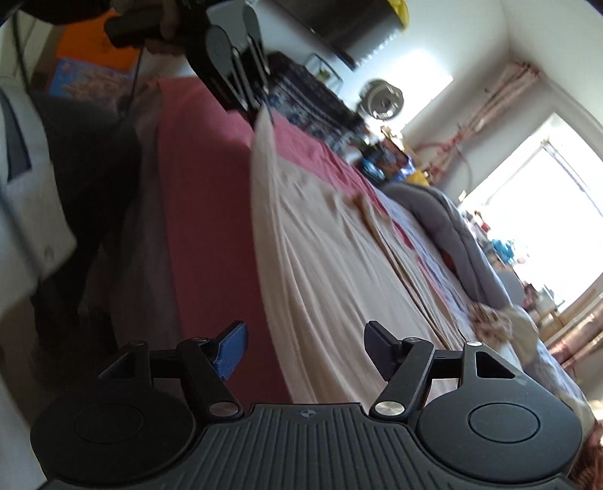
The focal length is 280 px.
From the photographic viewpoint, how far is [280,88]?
3.939ft

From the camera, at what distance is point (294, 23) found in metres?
1.071

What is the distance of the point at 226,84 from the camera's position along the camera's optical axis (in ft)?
0.517

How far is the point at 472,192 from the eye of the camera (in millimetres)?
2351

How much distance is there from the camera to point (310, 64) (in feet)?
4.280

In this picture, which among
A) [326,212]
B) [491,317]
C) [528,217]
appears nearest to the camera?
[326,212]

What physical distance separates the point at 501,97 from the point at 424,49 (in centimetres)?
101.3

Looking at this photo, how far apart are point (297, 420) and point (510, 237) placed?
10.778 ft

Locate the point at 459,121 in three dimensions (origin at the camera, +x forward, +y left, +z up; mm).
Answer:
(2241, -1518, 1368)

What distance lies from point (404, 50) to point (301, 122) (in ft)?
3.266

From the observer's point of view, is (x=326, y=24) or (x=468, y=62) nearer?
(x=326, y=24)

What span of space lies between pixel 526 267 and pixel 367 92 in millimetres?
2478

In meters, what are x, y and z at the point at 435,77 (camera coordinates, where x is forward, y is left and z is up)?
(1.776, -1.060, 1.497)

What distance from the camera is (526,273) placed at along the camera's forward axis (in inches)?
91.99

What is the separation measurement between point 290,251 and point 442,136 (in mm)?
2858

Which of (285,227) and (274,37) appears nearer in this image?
(285,227)

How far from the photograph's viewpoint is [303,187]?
346 millimetres

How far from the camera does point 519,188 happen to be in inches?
91.47

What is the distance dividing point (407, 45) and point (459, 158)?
4.345 feet

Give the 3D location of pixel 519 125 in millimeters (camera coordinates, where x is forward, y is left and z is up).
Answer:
(1878, -2039, 1281)

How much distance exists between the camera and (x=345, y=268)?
285 mm

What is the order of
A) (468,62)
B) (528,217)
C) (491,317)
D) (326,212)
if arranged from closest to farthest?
(326,212), (491,317), (468,62), (528,217)

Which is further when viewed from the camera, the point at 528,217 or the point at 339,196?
the point at 528,217
